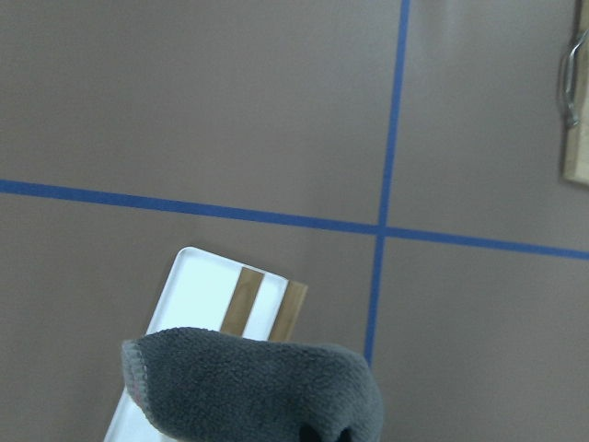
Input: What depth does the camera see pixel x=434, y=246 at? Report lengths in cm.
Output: Its depth is about 45.7 centimeters.
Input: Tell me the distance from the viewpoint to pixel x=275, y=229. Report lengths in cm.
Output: About 40.0 centimeters from the camera.
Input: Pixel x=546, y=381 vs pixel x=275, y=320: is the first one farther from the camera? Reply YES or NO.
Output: YES.
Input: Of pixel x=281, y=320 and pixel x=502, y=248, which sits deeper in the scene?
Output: Pixel x=502, y=248 sits farther back.
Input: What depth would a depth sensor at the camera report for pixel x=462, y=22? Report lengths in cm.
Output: Maybe 46.8 centimeters.
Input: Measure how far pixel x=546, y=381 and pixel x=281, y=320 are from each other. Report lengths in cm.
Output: Roughly 34.4 centimeters.
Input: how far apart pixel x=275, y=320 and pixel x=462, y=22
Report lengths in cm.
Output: Estimated: 37.7 centimeters.
